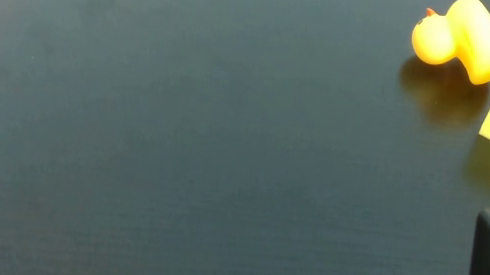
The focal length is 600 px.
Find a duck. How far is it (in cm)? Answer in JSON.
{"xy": [465, 34], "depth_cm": 34.6}
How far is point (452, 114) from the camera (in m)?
0.339
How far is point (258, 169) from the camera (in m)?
0.287
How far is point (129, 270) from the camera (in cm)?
23.8
